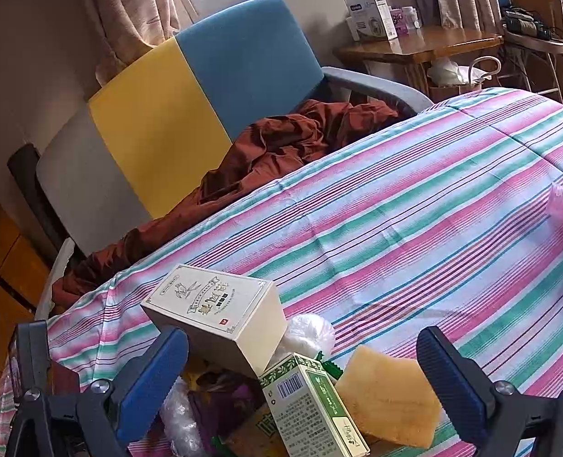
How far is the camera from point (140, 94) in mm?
757

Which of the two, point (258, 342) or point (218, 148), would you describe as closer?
point (258, 342)

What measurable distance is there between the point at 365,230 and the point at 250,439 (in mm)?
229

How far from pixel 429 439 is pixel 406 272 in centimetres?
15.1

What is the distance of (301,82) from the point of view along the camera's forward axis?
81.9cm

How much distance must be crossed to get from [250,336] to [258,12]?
0.955m

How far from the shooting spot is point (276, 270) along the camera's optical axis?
30.2 cm

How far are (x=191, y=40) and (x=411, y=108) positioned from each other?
703mm

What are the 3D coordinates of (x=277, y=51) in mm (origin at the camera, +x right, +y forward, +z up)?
(-22, 768, 568)

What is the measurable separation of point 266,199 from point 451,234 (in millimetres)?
256

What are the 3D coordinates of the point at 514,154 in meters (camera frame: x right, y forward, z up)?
(0.304, 0.266, 0.104)

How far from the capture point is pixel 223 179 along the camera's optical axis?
0.555 m

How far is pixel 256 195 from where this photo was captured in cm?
42.3

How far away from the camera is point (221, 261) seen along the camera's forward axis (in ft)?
1.146

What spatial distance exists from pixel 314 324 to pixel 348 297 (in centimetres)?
5.5

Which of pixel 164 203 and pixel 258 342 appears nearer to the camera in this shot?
pixel 258 342

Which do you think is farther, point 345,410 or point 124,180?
point 124,180

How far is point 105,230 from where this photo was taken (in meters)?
0.917

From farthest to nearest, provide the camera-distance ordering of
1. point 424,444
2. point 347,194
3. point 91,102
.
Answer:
point 91,102 > point 347,194 > point 424,444

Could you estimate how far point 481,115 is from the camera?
1.145 ft

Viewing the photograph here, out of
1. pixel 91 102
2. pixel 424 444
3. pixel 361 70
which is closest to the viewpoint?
pixel 424 444

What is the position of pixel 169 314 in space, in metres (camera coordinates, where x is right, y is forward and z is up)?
(-0.079, 0.178, -0.059)

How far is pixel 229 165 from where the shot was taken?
554 millimetres
